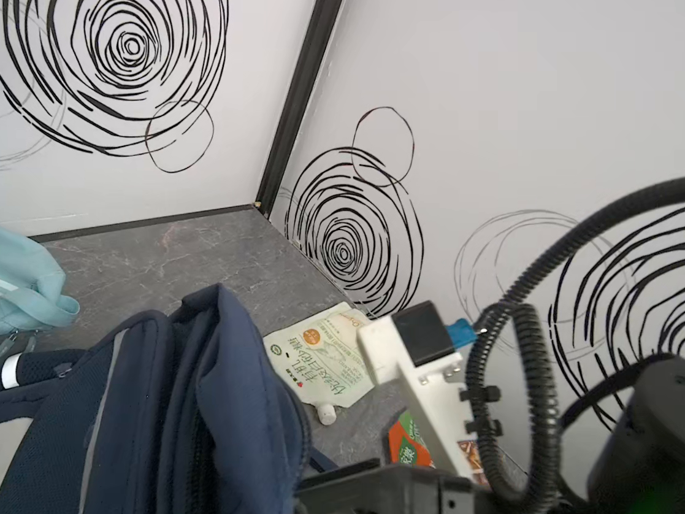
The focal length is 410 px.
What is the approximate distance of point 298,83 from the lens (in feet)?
2.485

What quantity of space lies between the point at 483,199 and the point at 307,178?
335 mm

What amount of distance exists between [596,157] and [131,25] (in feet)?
1.926

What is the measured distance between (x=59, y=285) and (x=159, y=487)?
15.65 inches

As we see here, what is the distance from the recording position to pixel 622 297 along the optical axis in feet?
1.789

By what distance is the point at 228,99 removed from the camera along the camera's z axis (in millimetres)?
683

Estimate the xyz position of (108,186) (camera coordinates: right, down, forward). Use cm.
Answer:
(-36.4, -10.2, 59.8)

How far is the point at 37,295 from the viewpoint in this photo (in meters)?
0.377

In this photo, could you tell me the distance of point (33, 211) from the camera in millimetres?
529

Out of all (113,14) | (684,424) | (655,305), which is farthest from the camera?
(655,305)

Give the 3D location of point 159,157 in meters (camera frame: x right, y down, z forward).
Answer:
(-0.300, -0.150, 0.642)

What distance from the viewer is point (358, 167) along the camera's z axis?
2.433 ft

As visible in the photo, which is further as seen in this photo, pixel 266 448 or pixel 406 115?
pixel 406 115

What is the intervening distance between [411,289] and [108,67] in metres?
0.544

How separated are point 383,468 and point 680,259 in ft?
1.625

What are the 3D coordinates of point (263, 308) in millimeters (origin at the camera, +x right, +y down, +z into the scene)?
(-122, 74, 605)

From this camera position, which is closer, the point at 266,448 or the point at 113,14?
the point at 266,448

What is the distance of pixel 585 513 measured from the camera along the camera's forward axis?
0.182 m

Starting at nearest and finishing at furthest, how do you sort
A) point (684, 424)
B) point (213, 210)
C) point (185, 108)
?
1. point (684, 424)
2. point (185, 108)
3. point (213, 210)

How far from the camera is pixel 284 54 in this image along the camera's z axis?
71.5 cm

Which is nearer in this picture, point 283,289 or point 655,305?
point 655,305

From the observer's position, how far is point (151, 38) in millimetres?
539

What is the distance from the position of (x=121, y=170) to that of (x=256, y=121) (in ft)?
0.845
